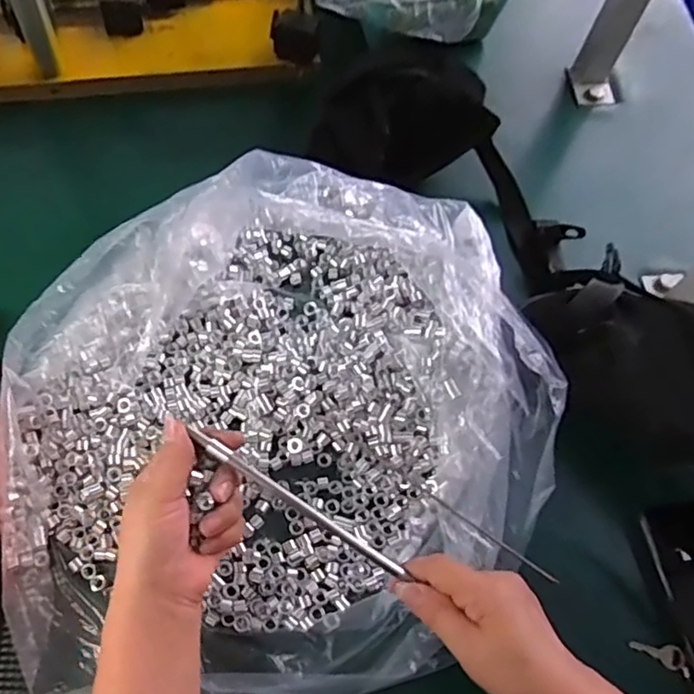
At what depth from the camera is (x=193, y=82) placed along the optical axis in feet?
2.312

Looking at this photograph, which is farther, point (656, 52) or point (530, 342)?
point (656, 52)

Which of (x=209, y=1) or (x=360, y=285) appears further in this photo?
(x=209, y=1)

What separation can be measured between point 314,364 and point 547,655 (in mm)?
285

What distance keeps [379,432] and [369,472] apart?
0.116 feet

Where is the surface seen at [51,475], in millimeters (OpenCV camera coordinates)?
(-243, 105, 437)

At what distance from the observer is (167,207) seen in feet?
1.677

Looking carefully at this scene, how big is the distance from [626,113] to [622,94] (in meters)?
0.028

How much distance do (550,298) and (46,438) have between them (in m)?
0.428

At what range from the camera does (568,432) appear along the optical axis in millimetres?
511

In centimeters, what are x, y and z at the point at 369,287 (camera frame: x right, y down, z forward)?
(1.5, -4.6, 57.4)

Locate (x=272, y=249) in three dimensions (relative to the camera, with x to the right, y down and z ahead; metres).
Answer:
(-0.078, -0.088, 0.602)

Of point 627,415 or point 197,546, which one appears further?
point 627,415

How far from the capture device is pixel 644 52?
2.570 ft

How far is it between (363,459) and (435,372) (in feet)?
0.303

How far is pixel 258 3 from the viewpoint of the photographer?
2.522 ft

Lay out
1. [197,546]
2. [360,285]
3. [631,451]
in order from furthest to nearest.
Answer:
[360,285] → [631,451] → [197,546]

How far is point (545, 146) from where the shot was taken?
2.486 ft

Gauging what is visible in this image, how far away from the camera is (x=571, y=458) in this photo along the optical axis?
0.505 m

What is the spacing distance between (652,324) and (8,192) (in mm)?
647

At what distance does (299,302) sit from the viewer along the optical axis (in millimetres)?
574

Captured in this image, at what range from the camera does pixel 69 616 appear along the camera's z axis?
0.389 meters

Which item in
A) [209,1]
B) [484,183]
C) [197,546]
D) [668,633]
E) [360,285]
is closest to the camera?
[197,546]
